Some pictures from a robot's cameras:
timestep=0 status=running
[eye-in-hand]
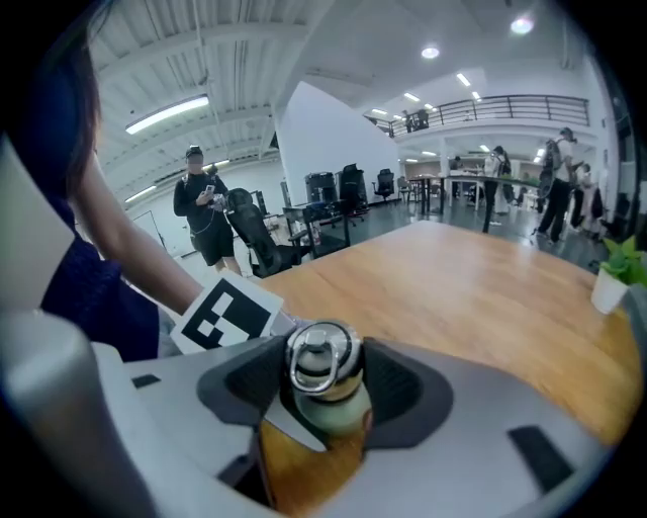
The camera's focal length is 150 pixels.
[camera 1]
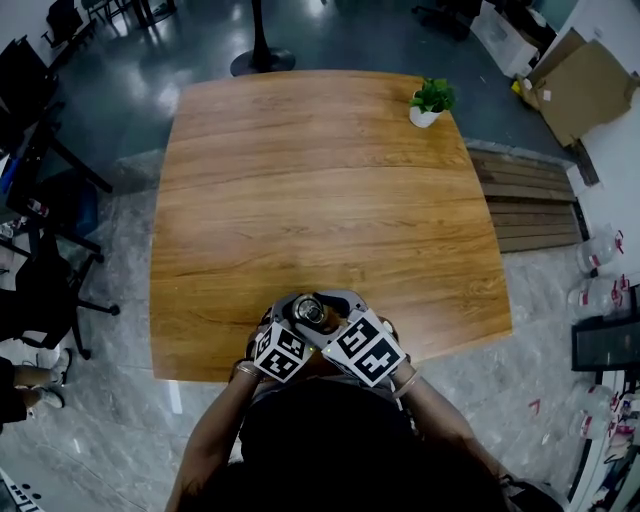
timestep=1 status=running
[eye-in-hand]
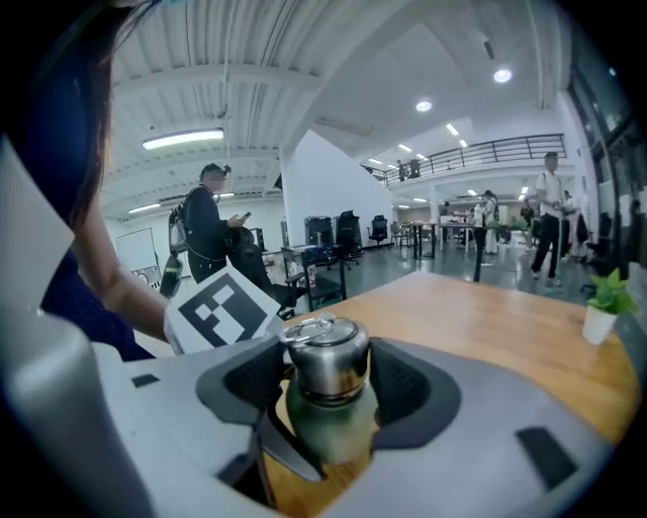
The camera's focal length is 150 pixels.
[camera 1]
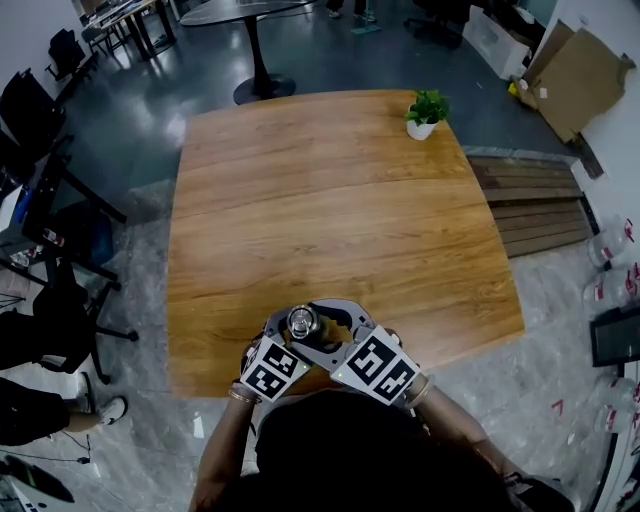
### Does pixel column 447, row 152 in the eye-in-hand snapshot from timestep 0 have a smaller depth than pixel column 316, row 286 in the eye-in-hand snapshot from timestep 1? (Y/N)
N

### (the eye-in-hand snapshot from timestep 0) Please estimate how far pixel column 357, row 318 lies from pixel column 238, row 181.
approx. 4.32 meters

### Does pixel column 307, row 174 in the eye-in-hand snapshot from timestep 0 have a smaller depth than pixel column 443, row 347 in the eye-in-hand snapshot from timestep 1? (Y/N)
N

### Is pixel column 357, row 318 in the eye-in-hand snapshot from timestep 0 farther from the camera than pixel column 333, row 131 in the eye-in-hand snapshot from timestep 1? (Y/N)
N

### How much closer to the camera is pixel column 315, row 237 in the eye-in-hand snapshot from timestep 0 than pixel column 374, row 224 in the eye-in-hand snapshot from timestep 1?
2.20 meters

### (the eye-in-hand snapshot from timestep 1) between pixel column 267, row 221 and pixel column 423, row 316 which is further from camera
pixel column 267, row 221

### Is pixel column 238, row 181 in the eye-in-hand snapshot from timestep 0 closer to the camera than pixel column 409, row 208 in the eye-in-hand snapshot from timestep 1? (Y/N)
Y

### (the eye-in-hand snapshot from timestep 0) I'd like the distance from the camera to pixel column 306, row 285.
approx. 0.41 meters

